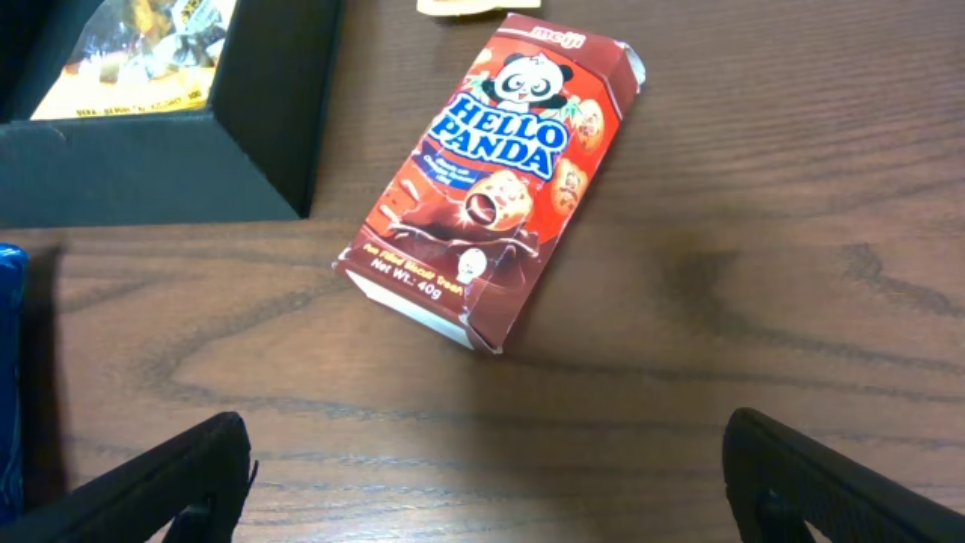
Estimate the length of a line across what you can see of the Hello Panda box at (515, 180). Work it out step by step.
Physical size ~ 6.9 cm
Endpoints: (426, 132), (573, 212)
Size in pixels = sqrt((573 - 426)**2 + (212 - 132)**2) = 167 px
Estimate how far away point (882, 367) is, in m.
0.191
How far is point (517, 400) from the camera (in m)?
0.198
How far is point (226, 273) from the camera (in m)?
0.230
